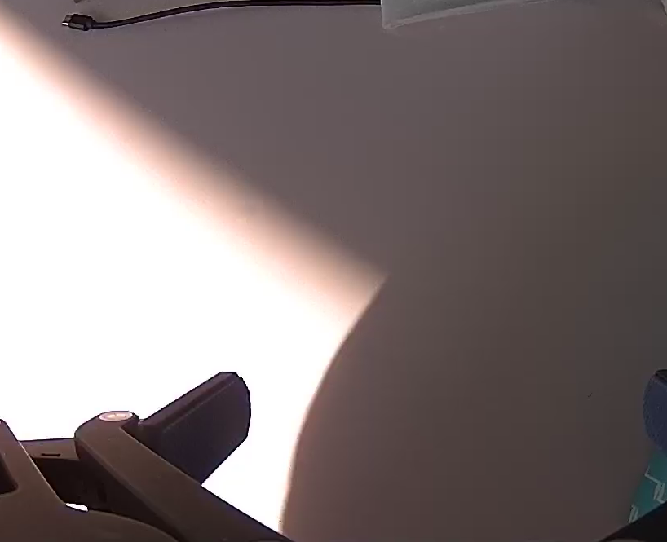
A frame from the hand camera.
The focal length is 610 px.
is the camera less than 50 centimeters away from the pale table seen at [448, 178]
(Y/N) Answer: Y.
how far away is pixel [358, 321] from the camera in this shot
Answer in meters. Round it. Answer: 0.25 meters.
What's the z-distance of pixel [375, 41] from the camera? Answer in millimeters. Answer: 335 millimeters.
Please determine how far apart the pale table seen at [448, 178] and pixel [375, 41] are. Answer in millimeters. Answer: 106 millimeters.
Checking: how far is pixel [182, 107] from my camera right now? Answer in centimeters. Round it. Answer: 32 centimeters.
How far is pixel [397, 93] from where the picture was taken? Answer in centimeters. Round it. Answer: 31 centimeters.
